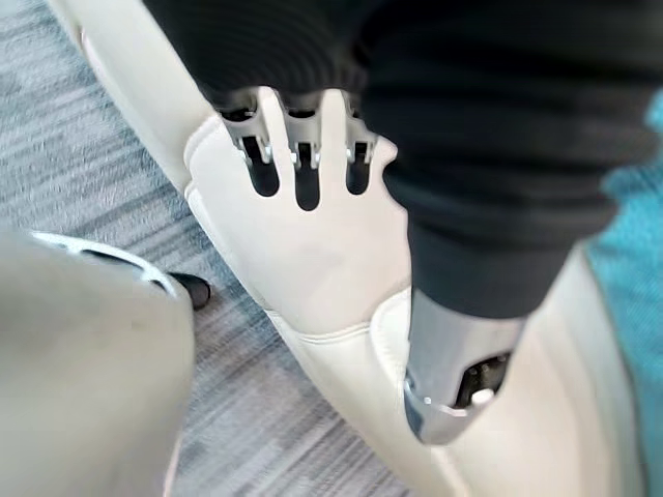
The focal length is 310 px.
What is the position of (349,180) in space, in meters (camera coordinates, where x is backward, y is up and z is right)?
(-0.179, 0.043, 0.005)

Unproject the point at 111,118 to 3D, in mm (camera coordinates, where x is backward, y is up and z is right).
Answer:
(-542, 237, -393)

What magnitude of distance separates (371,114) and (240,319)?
58.3cm

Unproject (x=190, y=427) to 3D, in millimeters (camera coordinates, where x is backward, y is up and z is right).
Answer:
(-547, -295, -261)

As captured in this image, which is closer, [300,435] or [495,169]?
[495,169]

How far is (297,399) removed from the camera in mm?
619

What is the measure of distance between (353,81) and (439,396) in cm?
7.5

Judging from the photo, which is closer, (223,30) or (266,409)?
(223,30)

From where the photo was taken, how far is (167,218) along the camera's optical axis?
0.556m

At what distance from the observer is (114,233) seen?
0.528 metres

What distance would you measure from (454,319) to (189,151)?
31.1 centimetres

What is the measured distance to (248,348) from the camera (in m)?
0.592

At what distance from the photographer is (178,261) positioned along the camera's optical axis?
1.834ft

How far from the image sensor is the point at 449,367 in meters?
0.073

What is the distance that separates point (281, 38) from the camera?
0.061m

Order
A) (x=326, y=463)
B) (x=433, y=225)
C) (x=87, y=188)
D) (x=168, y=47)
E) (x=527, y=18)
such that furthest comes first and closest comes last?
(x=326, y=463), (x=87, y=188), (x=168, y=47), (x=433, y=225), (x=527, y=18)

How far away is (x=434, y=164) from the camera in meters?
0.056

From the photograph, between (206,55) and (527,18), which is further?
(206,55)

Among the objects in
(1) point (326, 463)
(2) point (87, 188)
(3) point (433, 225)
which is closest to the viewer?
(3) point (433, 225)

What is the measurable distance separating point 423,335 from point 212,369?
582mm

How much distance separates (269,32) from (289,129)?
94 mm

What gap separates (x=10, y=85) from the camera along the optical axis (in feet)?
1.624

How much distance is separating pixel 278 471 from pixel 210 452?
0.434 feet
